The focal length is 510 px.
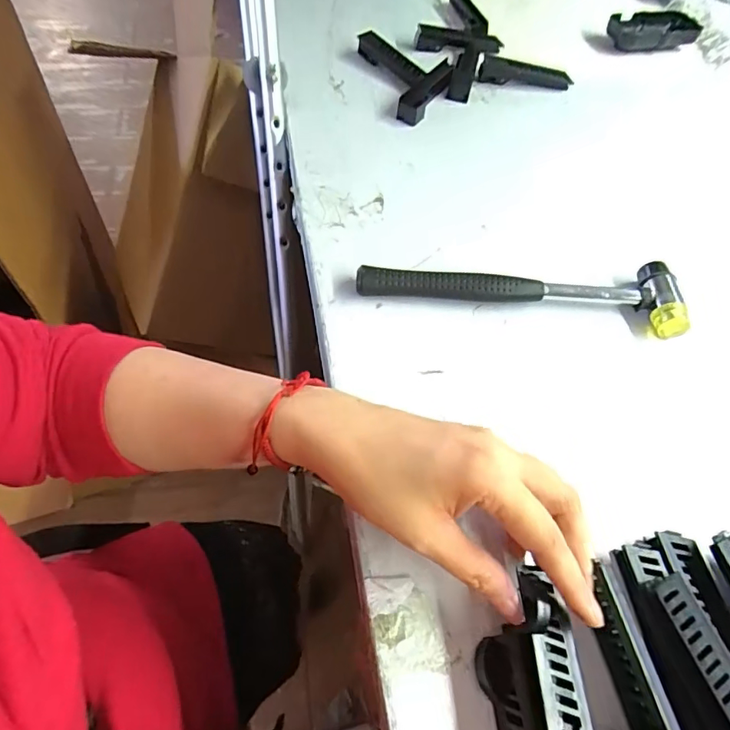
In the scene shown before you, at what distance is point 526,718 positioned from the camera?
22.6cm

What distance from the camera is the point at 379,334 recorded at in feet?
1.241

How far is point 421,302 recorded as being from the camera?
0.372m

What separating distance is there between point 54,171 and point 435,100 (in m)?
0.774

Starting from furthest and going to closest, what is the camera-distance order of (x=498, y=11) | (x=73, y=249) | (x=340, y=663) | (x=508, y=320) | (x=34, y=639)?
(x=73, y=249) > (x=340, y=663) > (x=498, y=11) > (x=508, y=320) > (x=34, y=639)

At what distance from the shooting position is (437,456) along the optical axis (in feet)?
0.758

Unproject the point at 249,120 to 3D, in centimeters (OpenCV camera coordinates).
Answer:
(-13.1, -27.8, 57.9)

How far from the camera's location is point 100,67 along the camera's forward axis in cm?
164.0

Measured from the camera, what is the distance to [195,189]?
644mm

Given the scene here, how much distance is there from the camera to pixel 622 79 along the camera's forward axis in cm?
57.3

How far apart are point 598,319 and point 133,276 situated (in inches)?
27.65

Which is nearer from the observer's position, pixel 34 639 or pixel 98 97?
pixel 34 639

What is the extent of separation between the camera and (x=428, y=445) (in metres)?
0.236

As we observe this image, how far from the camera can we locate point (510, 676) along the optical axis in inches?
9.39

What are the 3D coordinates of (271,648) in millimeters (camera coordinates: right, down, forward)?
(-91, 274, 494)

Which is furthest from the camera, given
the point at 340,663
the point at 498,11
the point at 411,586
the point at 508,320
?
the point at 340,663

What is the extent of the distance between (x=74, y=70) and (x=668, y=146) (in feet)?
5.982

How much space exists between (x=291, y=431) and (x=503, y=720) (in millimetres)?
165

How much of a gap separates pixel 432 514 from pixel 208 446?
5.26 inches

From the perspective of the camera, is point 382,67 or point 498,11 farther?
point 498,11

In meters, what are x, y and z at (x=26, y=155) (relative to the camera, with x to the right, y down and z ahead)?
(-0.588, -0.364, 0.884)

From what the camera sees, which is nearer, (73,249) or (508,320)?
(508,320)

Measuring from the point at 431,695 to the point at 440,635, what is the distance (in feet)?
0.087
